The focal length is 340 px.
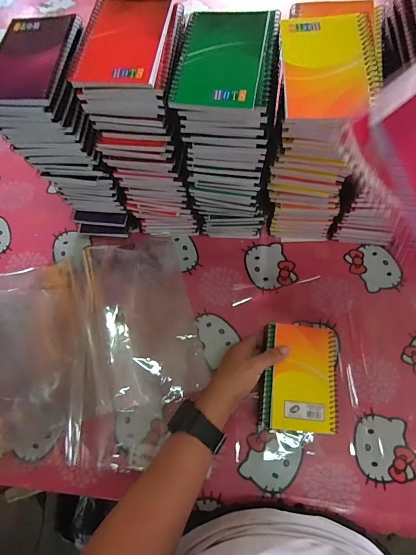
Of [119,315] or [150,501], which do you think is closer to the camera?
[150,501]

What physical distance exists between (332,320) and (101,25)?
1.489 feet

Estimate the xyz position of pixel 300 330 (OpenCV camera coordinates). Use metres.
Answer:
(0.126, 0.072, 0.441)

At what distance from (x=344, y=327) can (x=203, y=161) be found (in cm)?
30.3

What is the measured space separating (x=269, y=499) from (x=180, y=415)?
0.160 m

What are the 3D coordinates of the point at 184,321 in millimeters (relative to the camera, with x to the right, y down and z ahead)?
(-34, 66, 502)

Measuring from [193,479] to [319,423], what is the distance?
16.4cm

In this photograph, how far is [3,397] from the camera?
0.470 m

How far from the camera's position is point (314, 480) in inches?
15.88

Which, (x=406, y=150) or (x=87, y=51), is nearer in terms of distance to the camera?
(x=406, y=150)

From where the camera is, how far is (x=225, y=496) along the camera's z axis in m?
0.406

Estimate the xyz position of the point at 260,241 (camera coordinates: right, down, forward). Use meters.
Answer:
(0.088, -0.058, 0.550)

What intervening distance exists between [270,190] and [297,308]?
0.177 meters

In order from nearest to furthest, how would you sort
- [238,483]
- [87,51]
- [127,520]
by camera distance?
[127,520], [87,51], [238,483]

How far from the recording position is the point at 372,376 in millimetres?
446

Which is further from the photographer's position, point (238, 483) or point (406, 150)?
point (238, 483)

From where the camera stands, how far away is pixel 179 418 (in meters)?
0.378

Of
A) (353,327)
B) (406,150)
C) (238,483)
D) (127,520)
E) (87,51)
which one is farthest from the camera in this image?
(353,327)

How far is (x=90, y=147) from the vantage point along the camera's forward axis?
1.386 ft

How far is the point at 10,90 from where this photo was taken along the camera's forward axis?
39.2cm

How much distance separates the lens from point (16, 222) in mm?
604

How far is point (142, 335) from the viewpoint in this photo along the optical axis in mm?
493

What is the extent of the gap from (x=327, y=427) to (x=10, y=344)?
450mm
